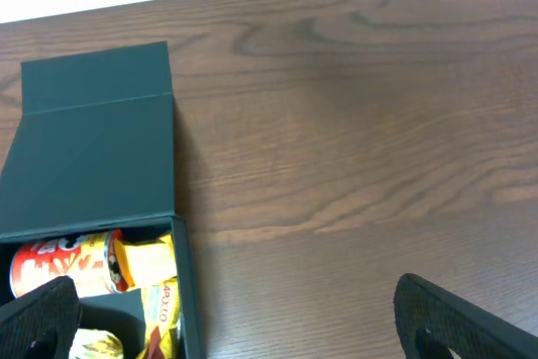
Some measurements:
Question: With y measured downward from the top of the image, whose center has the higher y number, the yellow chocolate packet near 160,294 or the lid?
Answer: the yellow chocolate packet

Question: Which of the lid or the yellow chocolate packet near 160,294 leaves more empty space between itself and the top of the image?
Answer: the yellow chocolate packet

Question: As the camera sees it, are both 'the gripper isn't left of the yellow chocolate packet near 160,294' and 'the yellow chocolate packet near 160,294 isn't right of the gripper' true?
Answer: yes

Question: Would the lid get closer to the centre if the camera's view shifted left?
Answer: yes

